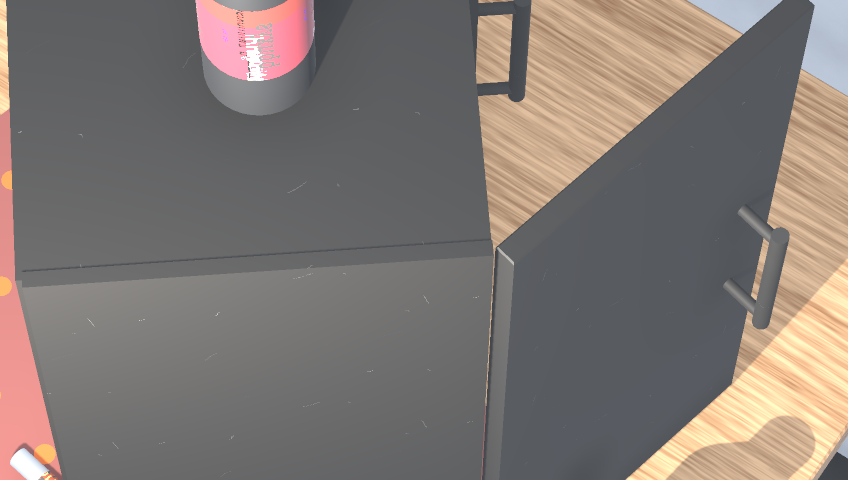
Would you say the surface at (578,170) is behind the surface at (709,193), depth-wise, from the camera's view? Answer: yes
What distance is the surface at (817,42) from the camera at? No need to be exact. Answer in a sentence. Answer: The distance between the lens and the surface at (817,42) is 8 feet.
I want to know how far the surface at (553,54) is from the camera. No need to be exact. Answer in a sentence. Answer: The camera's distance to the surface at (553,54) comes out to 8 feet.
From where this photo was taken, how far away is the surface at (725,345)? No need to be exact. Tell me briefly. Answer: The depth of the surface at (725,345) is 8 feet.
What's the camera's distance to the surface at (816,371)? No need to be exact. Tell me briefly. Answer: The depth of the surface at (816,371) is 8 feet.
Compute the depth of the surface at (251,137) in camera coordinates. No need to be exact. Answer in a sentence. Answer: The image puts the surface at (251,137) at a depth of 6 feet.
